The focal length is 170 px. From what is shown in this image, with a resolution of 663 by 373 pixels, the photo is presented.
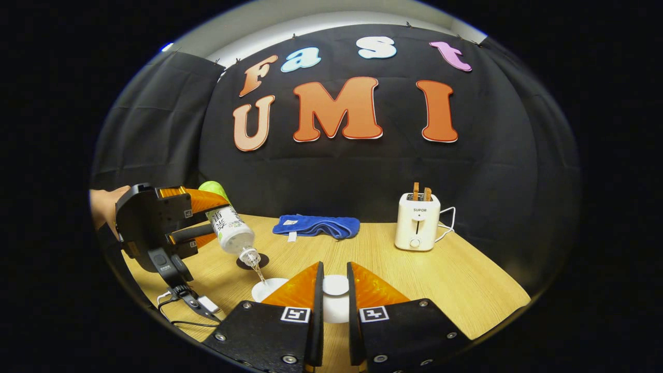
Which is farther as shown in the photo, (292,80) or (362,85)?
(292,80)

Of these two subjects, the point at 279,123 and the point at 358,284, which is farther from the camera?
the point at 279,123

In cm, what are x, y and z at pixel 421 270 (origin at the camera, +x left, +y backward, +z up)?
(-21.7, -31.8, -22.2)

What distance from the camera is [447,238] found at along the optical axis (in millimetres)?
452

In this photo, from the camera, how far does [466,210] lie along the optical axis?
0.51m

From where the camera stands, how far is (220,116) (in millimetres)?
821

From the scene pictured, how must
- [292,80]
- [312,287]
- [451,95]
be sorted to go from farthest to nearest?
[292,80]
[451,95]
[312,287]

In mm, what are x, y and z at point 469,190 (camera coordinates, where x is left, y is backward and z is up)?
(-539, -489, 2)

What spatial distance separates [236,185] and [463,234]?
117.5cm

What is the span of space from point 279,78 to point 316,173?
2.151 feet

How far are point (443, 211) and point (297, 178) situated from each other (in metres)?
0.65

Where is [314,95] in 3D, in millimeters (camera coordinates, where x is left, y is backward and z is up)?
(84, -629, 493)

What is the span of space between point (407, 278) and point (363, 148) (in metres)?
0.53

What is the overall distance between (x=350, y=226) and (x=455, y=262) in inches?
15.80

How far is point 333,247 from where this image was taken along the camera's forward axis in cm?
50.7

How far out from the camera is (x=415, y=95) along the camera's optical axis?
48.6 cm

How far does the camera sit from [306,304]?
80mm

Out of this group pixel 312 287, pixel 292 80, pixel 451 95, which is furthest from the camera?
pixel 292 80

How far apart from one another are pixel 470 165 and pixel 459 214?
0.23 m

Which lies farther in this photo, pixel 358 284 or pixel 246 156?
pixel 246 156

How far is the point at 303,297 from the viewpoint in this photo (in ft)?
0.29

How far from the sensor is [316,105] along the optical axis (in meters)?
0.64

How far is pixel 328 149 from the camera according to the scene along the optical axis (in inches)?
26.06
